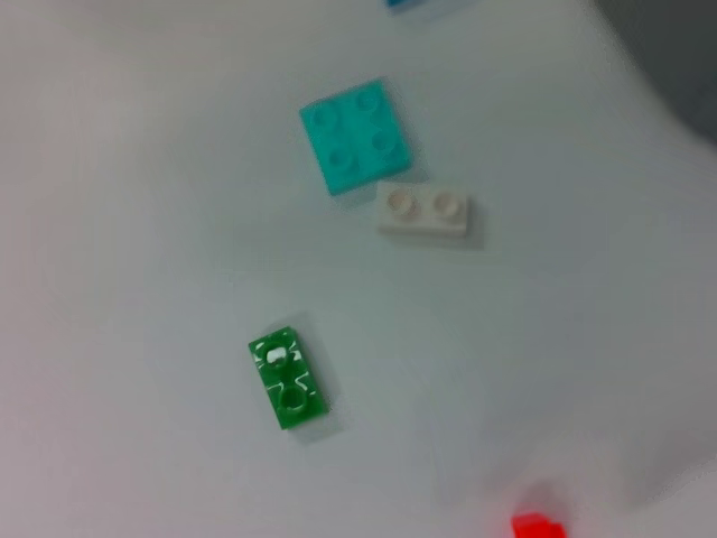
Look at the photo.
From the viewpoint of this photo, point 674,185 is 0.238 metres away.
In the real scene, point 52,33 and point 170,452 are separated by 0.167 metres, point to point.
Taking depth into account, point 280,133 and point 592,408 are 0.145 metres apart.
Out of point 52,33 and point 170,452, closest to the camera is point 170,452.
